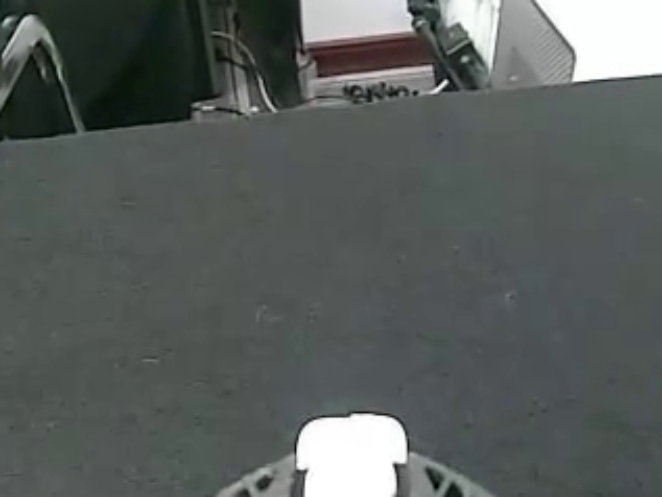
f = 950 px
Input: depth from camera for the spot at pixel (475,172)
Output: ~42.1 cm
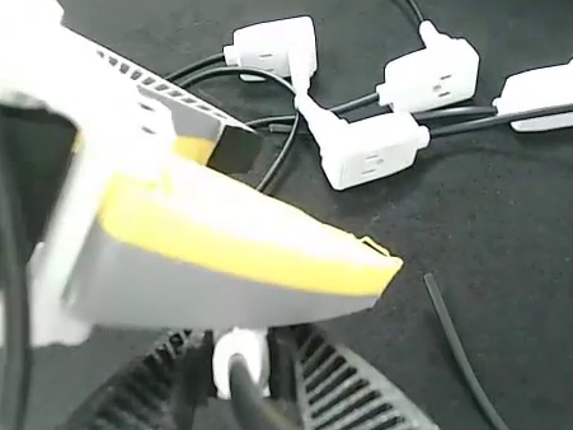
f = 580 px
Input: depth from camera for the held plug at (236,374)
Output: ~11.0 cm
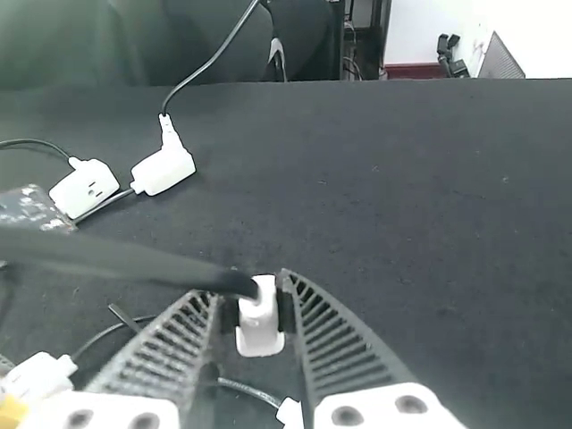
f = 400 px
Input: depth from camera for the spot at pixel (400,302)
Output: ~25.3 cm
